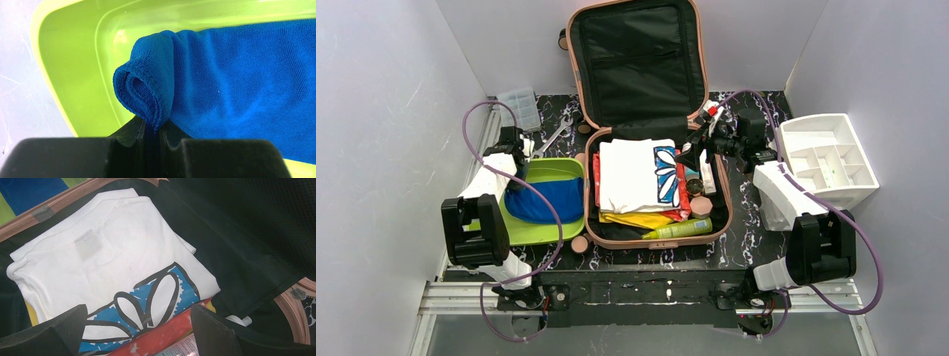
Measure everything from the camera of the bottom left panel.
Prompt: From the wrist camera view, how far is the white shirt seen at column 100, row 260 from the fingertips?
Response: 16.1 cm.

